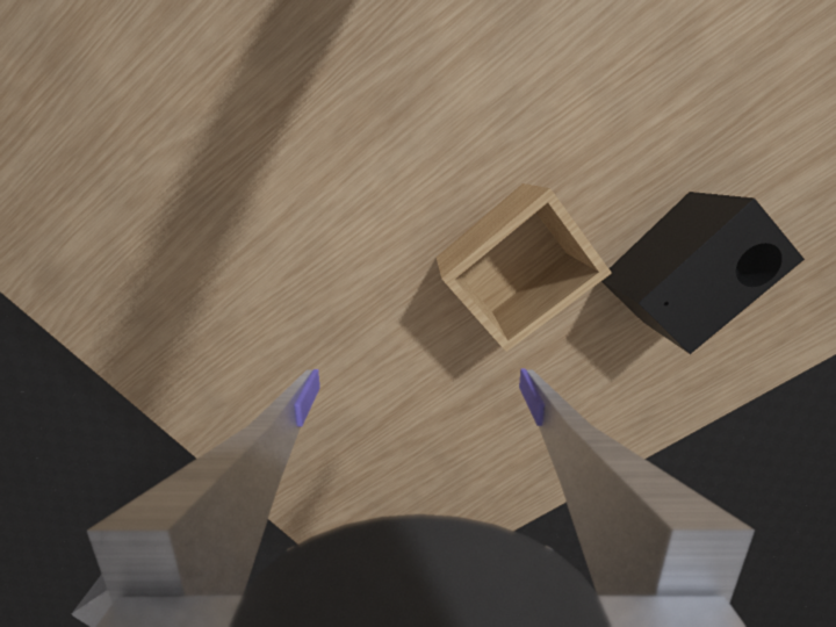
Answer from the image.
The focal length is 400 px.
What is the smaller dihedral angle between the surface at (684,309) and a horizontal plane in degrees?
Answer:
0 degrees
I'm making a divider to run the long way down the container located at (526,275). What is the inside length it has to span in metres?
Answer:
0.088 meters
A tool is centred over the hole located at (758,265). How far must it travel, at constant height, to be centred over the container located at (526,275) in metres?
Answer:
0.182 meters
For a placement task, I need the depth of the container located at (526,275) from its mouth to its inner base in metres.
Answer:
0.071 meters
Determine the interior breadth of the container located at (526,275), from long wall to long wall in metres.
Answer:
0.070 meters
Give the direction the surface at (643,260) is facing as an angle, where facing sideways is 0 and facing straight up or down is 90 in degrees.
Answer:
0 degrees
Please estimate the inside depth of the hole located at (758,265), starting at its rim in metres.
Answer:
0.027 meters
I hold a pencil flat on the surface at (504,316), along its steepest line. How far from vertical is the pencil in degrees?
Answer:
0 degrees
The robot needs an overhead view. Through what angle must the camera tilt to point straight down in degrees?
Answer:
20 degrees
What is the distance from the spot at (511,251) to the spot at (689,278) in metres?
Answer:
0.143 meters
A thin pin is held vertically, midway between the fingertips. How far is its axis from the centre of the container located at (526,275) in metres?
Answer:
0.086 meters
